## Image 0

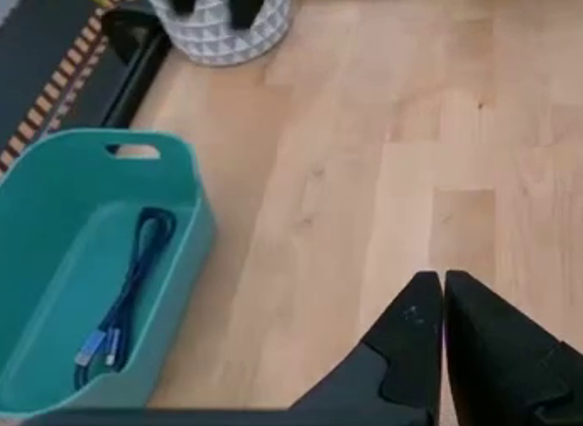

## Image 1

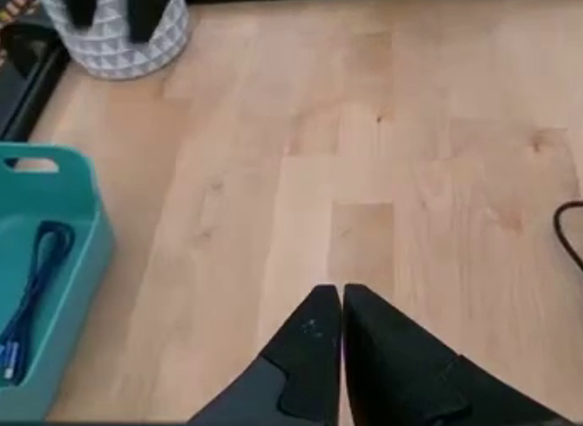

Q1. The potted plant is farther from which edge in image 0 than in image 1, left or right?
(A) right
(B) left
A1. (B)

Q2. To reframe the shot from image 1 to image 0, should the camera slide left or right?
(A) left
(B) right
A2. (A)

